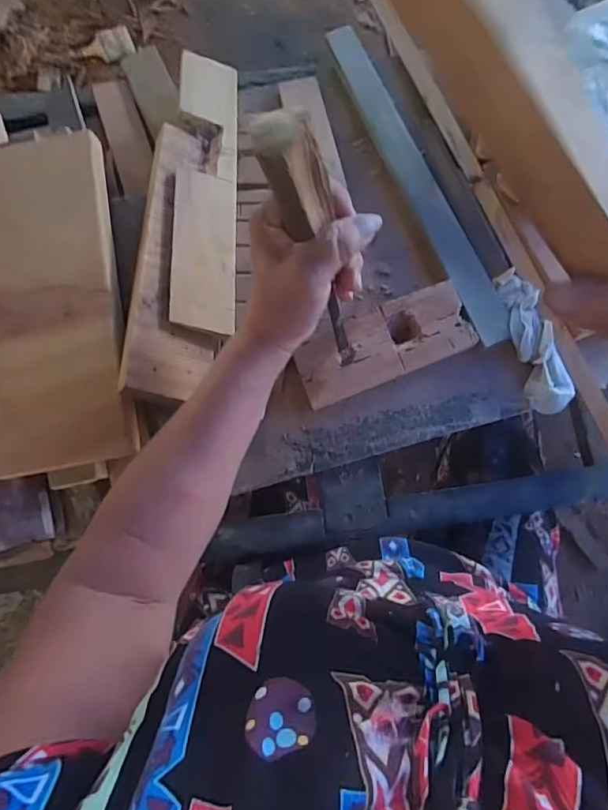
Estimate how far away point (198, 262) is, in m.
0.41
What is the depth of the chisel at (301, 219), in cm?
33.7
